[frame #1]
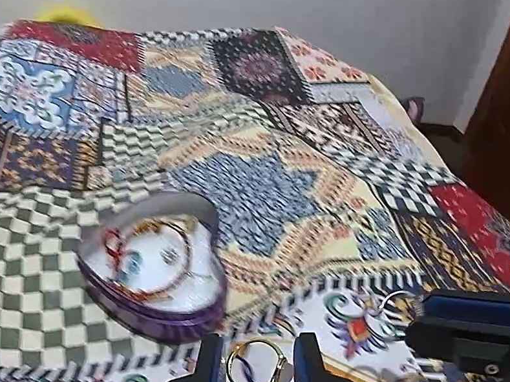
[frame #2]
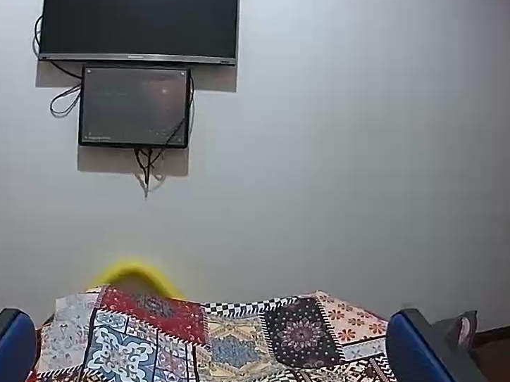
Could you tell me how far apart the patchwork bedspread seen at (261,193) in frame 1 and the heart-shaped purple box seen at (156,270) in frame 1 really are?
approx. 125mm
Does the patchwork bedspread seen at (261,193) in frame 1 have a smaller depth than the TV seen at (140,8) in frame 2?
yes
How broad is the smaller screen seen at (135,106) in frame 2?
approx. 408mm
